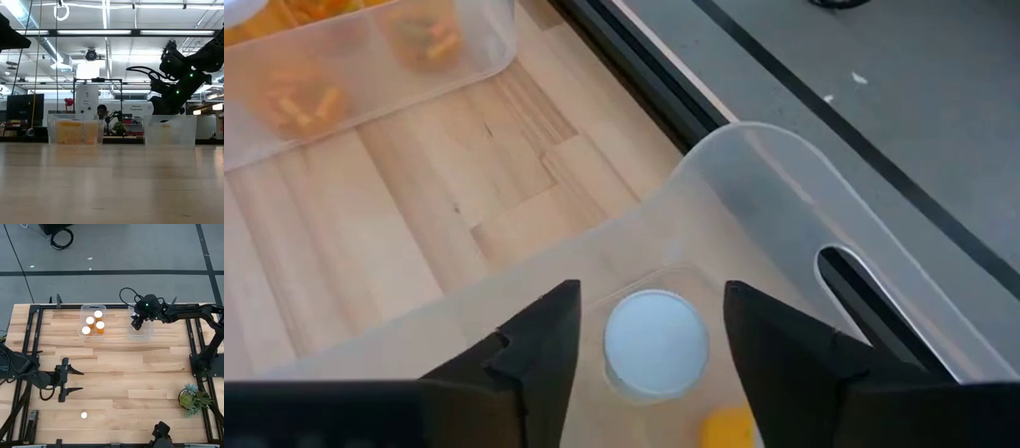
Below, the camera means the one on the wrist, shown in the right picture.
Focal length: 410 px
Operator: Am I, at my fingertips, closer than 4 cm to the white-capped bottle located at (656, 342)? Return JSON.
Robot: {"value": true}
